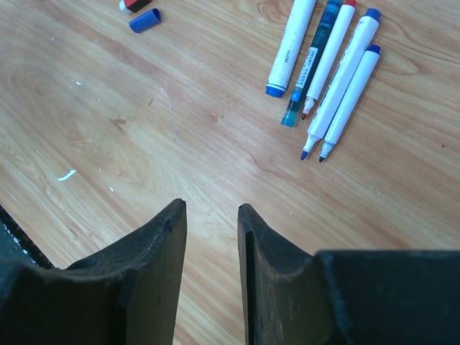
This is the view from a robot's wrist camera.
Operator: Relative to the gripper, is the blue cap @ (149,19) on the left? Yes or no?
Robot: Yes.
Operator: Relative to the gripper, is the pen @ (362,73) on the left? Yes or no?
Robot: No.
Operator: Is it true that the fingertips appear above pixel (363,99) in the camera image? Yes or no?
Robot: No.
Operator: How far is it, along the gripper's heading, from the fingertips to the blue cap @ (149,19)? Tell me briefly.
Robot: Estimated 20.9 centimeters.
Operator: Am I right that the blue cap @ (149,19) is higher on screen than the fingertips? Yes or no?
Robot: Yes.
